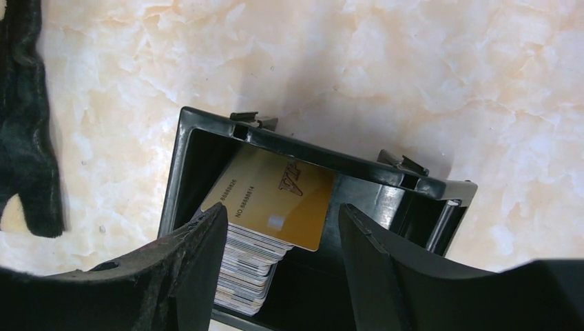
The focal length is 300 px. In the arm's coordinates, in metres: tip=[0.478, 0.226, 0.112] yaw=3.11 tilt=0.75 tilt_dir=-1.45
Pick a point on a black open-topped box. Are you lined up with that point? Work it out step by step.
Black open-topped box: pixel (307, 305)
Where the gripper would land if it went straight down: (293, 193)
Gap right in the picture ≈ 0.008 m
Gap up in the picture ≈ -0.078 m
Picture right, in the arm's axes = (cos(yaw), sin(yaw)) = (cos(3.11), sin(3.11)) = (-1.000, 0.032)
Picture up, in the arm's axes = (-sin(yaw), cos(yaw)) = (-0.032, -1.000)
Move = gap right · picture right + gap up · picture up = 0.008 · (-1.000, 0.032) + (-0.078) · (-0.032, -1.000) = (-0.006, 0.078) m
Goal = tip + move = (0.478, 0.226) + (-0.006, 0.078) = (0.472, 0.304) m
Length of the move = √((-0.006)² + 0.078²) = 0.078 m
Lined up (within 0.02 m)? 0.078 ≥ 0.02, so no
